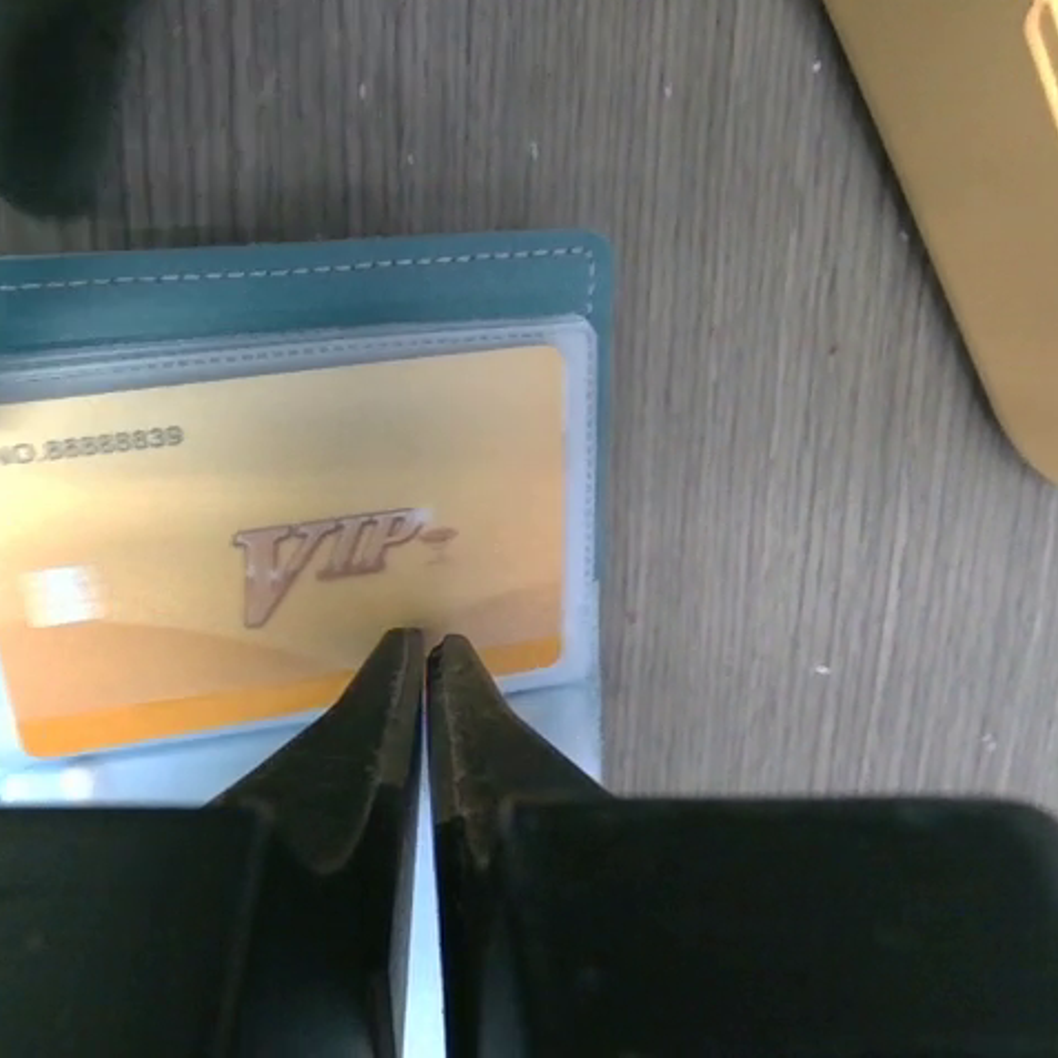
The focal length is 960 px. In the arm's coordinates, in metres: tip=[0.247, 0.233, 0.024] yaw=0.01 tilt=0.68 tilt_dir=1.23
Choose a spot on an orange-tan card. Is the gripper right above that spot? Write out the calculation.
Orange-tan card: at (225, 524)
Where the gripper would land: (401, 628)
Offset right in the picture ~ -0.028 m
Offset up in the picture ~ 0.022 m
Picture right, in the arm's axes = (cos(yaw), sin(yaw)) = (cos(0.01), sin(0.01)) = (1.000, 0.010)
Picture up, in the arm's axes = (-sin(yaw), cos(yaw)) = (-0.010, 1.000)
Move = offset right * picture right + offset up * picture up = -0.028 * (1.000, 0.010) + 0.022 * (-0.010, 1.000) = (-0.028, 0.022) m
Goal = tip + move = (0.247, 0.233) + (-0.028, 0.022) = (0.219, 0.255) m
Distance to move = sqrt((-0.028)**2 + 0.022**2) = 0.036 m
Lined up (within 0.02 m)? 0.036 >= 0.02, so no
